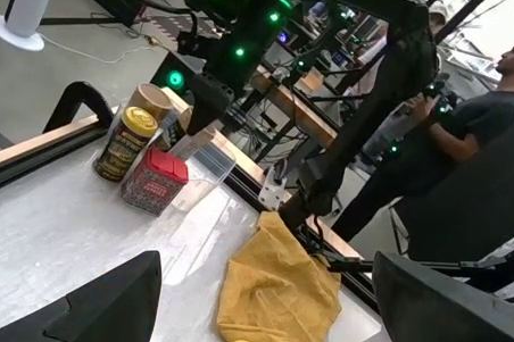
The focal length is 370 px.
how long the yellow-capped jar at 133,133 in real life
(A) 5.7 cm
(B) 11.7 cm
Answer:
(B) 11.7 cm
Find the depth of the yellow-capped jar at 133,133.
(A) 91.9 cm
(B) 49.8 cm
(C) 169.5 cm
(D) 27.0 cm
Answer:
(B) 49.8 cm
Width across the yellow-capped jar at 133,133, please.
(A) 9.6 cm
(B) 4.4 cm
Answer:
(B) 4.4 cm
